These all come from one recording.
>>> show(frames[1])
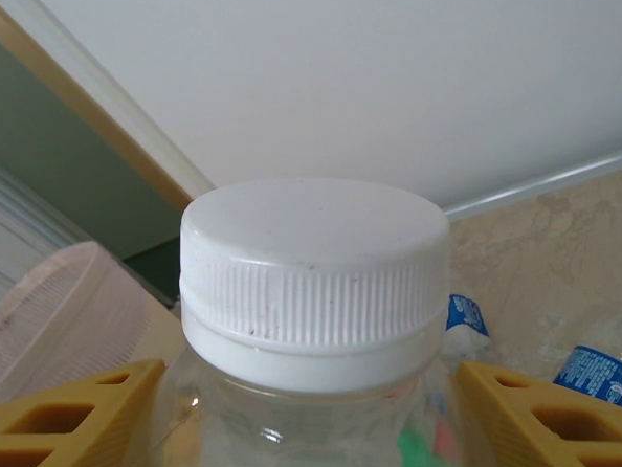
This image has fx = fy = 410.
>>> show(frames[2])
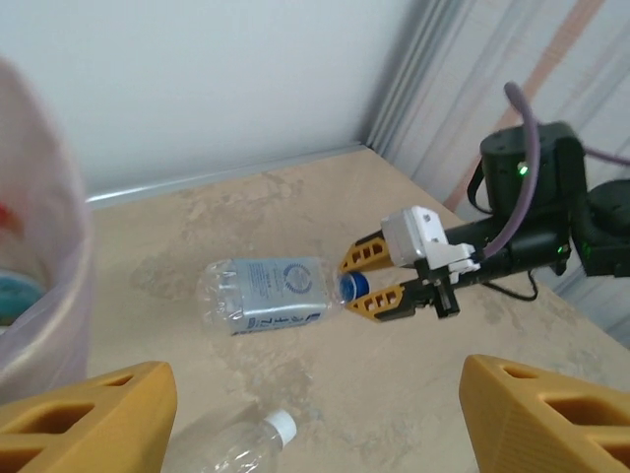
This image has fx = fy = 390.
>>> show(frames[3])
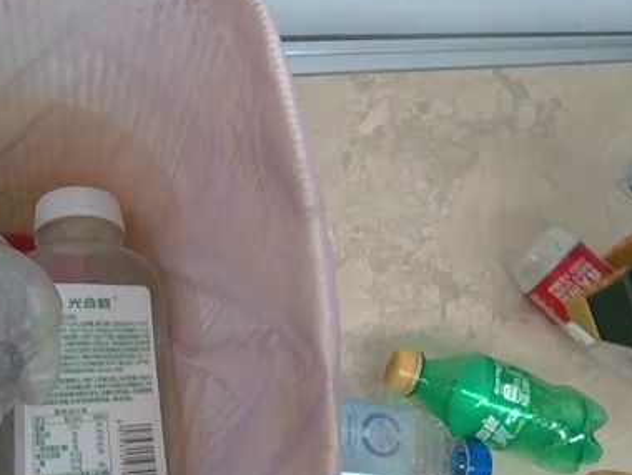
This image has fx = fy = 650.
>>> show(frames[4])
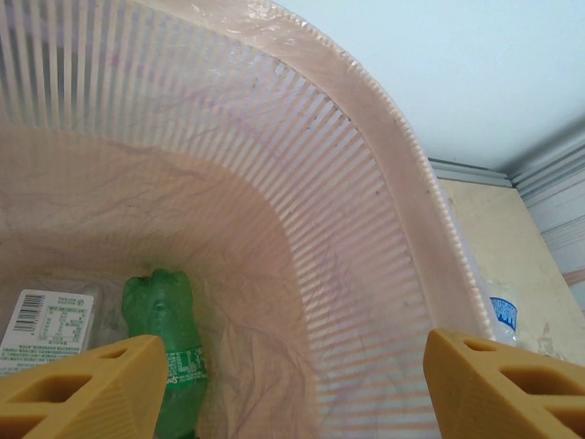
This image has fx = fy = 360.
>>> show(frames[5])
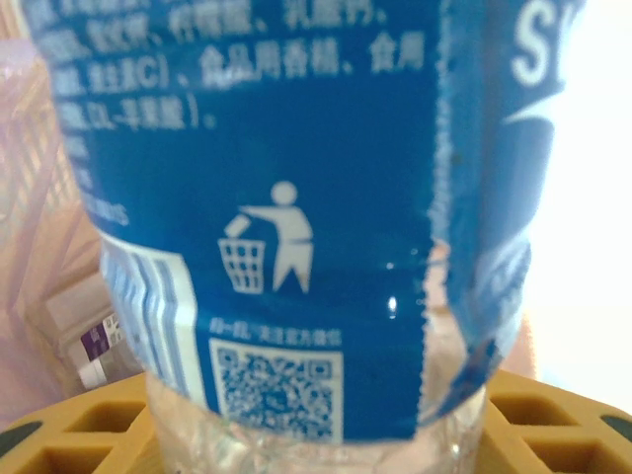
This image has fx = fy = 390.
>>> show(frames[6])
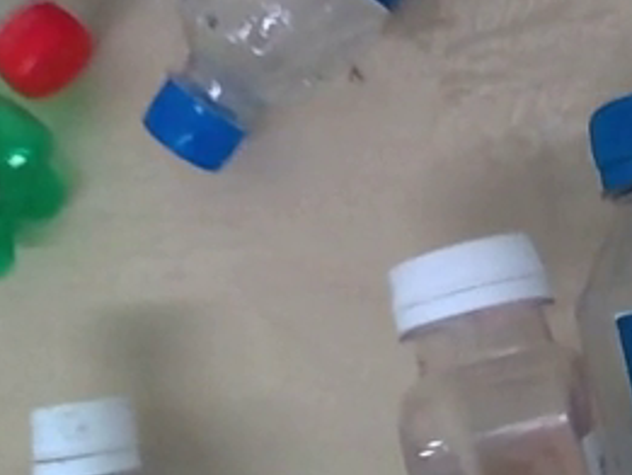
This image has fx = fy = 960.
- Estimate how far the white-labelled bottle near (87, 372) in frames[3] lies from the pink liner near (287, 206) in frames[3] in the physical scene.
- ~13.6 cm
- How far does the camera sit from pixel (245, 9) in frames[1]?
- ~54.8 cm
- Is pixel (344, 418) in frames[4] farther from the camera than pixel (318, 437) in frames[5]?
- yes
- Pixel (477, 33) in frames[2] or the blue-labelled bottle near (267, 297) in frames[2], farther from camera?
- pixel (477, 33) in frames[2]
